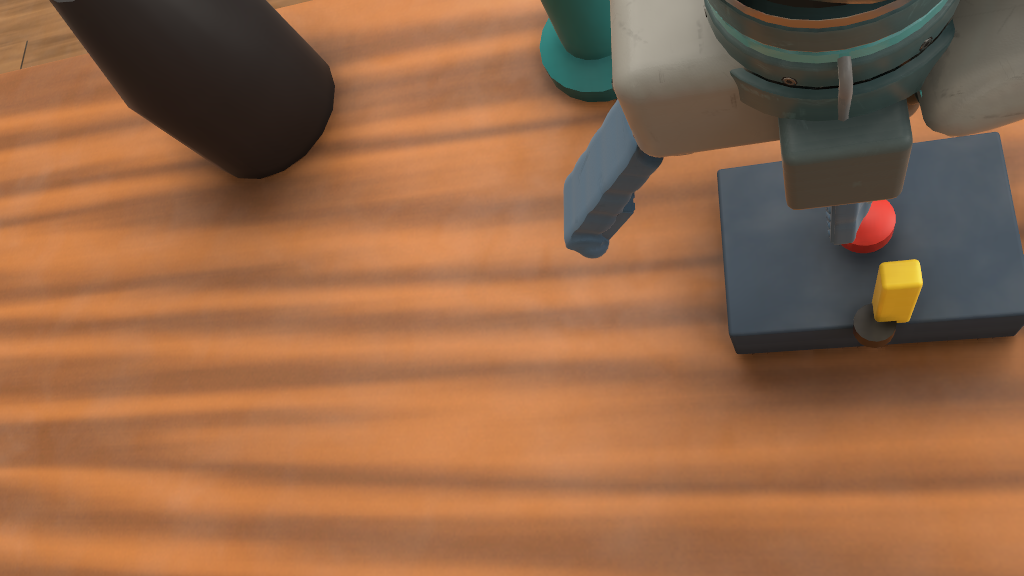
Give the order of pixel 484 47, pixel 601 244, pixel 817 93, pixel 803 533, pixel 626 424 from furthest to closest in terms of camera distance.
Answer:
pixel 484 47 → pixel 626 424 → pixel 803 533 → pixel 601 244 → pixel 817 93

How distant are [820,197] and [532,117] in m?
0.305

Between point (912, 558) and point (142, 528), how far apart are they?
44.5 cm

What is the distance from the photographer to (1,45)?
2.097 meters

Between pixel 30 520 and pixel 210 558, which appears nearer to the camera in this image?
pixel 210 558

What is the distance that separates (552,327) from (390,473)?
0.417ft

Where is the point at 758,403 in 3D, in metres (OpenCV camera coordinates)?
(0.127, 0.059, 0.423)

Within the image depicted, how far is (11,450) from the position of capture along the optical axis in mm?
582

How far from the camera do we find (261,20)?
0.507 metres

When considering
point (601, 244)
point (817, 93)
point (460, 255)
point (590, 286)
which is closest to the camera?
point (817, 93)

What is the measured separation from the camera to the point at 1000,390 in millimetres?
389

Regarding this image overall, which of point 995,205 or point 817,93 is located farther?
point 995,205

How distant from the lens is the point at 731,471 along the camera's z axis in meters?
0.418

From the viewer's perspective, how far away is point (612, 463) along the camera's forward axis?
0.439m

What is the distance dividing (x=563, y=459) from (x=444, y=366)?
9.2 cm

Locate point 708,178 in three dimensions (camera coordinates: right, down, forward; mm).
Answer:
(112, -62, 470)

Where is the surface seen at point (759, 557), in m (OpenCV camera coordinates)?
(0.120, 0.131, 0.401)

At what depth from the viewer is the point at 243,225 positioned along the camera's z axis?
574 millimetres

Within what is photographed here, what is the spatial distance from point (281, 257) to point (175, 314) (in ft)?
0.289

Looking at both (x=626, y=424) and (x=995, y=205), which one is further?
(x=626, y=424)

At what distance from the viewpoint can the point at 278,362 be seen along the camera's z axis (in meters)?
0.529

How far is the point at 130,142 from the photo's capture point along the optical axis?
63.7 centimetres

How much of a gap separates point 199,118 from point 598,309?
27.1 centimetres
